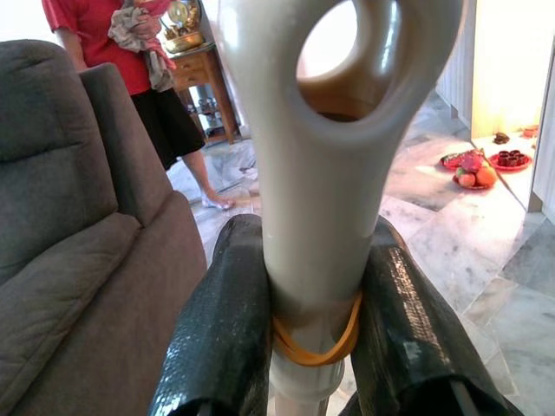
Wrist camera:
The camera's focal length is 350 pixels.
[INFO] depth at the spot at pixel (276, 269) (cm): 6.7
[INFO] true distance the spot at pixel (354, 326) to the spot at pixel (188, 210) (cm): 101.1
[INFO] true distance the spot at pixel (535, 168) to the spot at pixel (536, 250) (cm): 28.1
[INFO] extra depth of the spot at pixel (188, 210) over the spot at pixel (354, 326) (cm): 96.9
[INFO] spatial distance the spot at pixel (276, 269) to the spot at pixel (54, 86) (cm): 93.9
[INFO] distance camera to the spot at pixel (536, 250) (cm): 109.2
